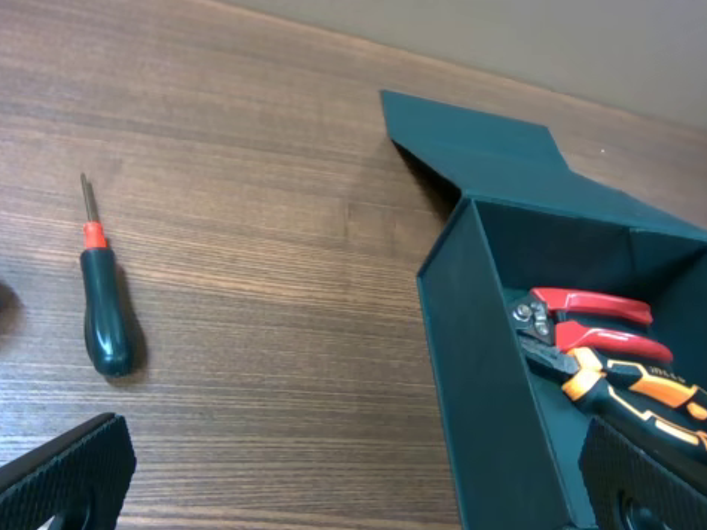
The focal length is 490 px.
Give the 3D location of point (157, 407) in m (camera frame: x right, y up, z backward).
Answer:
(-0.096, -0.070, -0.236)

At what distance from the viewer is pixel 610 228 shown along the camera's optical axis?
1.034ft

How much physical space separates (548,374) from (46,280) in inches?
11.83

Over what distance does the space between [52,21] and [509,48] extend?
47.3cm

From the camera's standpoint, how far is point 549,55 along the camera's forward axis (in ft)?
1.90

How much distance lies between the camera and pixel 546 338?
31.4 centimetres

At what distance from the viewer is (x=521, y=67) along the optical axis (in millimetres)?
592

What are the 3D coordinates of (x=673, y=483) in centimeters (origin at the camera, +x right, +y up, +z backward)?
(4.6, -3.2, -6.8)

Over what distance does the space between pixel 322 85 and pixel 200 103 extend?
4.88 inches

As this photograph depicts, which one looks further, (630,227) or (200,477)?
(630,227)

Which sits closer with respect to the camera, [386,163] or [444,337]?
[444,337]

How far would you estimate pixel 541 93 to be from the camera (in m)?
0.59

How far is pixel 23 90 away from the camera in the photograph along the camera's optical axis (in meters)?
0.35

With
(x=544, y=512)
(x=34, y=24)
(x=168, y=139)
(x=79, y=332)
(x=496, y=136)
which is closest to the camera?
(x=544, y=512)

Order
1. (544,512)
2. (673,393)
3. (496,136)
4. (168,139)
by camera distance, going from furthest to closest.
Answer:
1. (496,136)
2. (168,139)
3. (673,393)
4. (544,512)

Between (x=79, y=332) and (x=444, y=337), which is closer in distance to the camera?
(x=79, y=332)

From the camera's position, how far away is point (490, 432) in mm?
230

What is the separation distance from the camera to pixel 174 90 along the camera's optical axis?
40.0 cm

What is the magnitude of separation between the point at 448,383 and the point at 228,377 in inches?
4.82

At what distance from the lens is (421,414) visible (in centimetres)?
27.3

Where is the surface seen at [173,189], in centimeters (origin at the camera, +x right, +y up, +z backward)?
(-12.3, 5.1, -33.0)

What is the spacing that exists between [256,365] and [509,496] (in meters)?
0.14

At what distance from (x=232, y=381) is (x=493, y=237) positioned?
183mm
